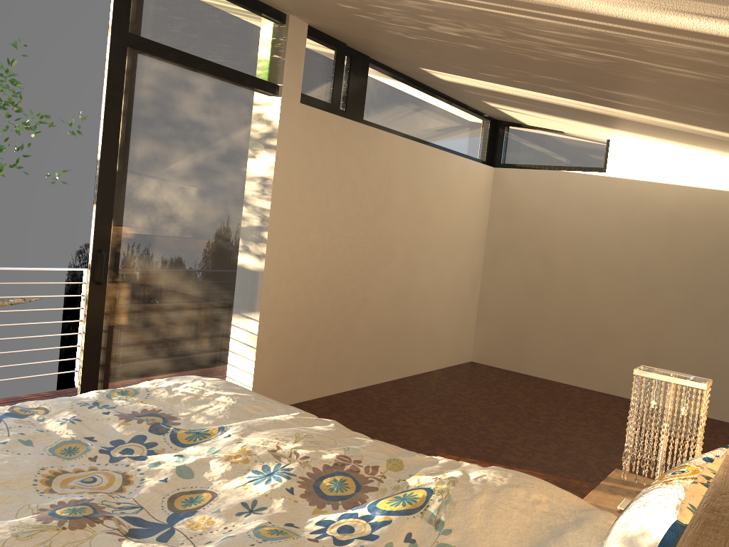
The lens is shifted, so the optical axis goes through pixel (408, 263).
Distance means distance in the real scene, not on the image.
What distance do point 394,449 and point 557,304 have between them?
13.9 ft

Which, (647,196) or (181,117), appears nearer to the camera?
(181,117)

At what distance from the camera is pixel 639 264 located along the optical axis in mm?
5530

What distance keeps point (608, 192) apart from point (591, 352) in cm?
146

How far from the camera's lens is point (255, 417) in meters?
2.10

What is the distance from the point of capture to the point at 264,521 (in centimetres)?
132

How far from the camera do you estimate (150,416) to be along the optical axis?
2.02 metres

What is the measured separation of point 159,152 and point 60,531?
237 cm

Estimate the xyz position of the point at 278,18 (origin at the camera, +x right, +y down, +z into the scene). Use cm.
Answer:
(-78, -147, 377)

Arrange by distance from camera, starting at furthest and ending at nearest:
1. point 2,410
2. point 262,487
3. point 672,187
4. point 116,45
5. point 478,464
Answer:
1. point 672,187
2. point 478,464
3. point 116,45
4. point 2,410
5. point 262,487

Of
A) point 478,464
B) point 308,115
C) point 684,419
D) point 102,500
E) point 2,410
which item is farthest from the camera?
point 308,115

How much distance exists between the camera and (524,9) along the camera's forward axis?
8.38 ft

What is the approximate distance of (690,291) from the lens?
5296 mm

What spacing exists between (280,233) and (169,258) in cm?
78

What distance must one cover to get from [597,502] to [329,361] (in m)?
2.56

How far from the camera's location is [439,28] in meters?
3.23

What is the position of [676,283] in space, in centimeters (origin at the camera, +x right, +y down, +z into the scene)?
(228, 16, 536)

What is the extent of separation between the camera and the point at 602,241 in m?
5.71

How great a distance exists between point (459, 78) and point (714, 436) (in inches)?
127

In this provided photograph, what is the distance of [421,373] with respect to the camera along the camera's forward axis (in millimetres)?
5618

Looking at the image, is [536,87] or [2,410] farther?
[536,87]

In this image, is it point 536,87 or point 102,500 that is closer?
point 102,500

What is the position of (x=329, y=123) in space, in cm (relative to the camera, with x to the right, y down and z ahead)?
(-53, -94, 422)
